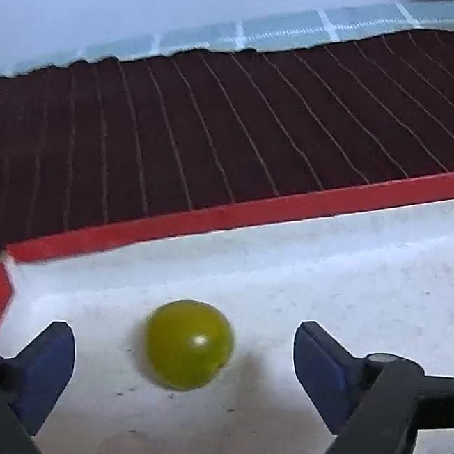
Does the green round fruit located at (x=189, y=343) measure more than 5.4 cm in width?
No
Considering only the image's vertical axis, to reach the green round fruit located at (x=189, y=343), which way does the red-rimmed tray located at (x=260, y=211) need to move?
Down
Toward which side of the frame must the green round fruit located at (x=189, y=343) be moved to get to the red-rimmed tray located at (x=260, y=211)? Say left or right.
Right
